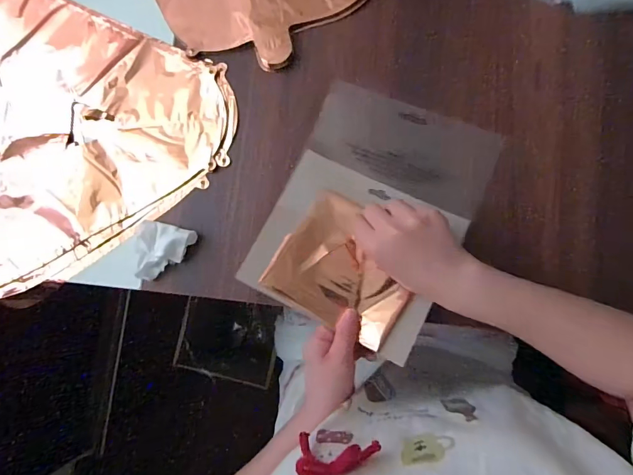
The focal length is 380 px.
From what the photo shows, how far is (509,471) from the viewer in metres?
0.250

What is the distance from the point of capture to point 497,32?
420mm

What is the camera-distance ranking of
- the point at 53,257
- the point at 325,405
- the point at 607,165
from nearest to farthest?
the point at 325,405 → the point at 607,165 → the point at 53,257

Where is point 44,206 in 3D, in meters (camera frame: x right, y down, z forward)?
(-0.335, -0.038, 0.469)

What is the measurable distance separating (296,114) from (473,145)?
200 mm

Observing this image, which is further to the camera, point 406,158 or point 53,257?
point 53,257

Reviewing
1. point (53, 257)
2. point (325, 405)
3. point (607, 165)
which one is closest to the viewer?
point (325, 405)

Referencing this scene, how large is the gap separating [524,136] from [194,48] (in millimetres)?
395

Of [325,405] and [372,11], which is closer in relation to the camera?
[325,405]

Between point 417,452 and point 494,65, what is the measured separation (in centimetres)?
39.2

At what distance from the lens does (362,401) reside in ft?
1.225

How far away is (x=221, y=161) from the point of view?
44.7cm

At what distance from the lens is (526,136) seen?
1.355ft

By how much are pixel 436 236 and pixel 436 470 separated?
0.577ft

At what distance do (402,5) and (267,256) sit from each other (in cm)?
32.2

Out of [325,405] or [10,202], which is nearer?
[325,405]

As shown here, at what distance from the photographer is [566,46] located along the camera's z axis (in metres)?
0.413

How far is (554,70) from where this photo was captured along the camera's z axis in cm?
41.5

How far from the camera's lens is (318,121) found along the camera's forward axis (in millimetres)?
434

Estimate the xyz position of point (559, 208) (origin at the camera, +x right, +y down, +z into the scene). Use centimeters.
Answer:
(25.4, -3.1, 39.8)

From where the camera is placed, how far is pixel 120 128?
470mm

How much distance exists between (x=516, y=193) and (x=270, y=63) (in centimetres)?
31.0

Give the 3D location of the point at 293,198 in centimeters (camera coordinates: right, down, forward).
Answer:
(-2.5, -4.3, 41.3)
